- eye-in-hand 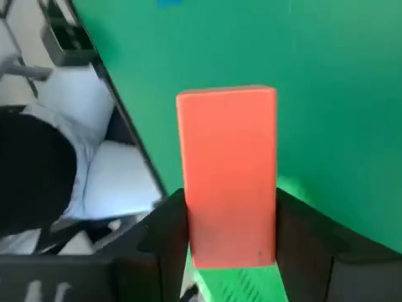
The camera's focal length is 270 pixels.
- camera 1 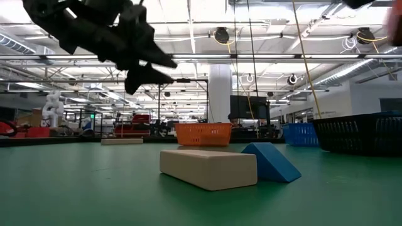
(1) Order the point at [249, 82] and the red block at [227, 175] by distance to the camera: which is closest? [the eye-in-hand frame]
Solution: The red block at [227, 175]
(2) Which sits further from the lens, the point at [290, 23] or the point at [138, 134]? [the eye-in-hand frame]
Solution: The point at [138, 134]
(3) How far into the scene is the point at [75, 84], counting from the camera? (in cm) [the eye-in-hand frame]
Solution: 70.4 cm
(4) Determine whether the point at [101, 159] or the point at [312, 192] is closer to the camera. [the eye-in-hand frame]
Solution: The point at [312, 192]
